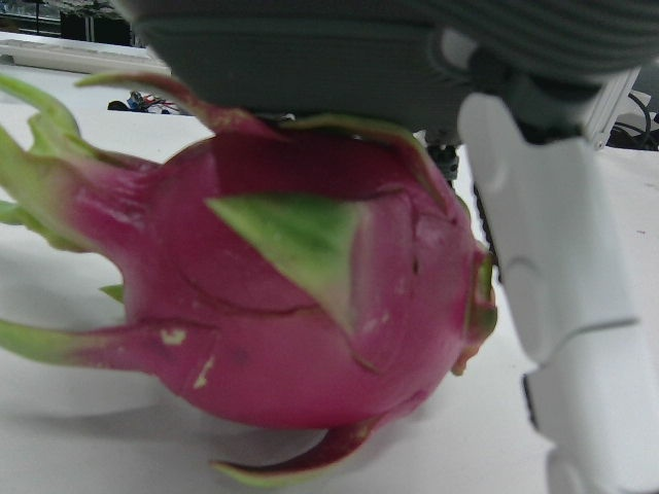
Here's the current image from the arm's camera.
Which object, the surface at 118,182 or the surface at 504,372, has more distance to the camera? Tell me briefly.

The surface at 504,372.

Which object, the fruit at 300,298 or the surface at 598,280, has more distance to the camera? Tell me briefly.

The fruit at 300,298.

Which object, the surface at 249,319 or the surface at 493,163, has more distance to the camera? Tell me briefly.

The surface at 249,319.

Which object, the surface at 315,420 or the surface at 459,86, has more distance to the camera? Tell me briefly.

The surface at 315,420.

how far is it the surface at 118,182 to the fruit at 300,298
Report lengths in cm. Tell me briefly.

Roughly 5.3 cm.

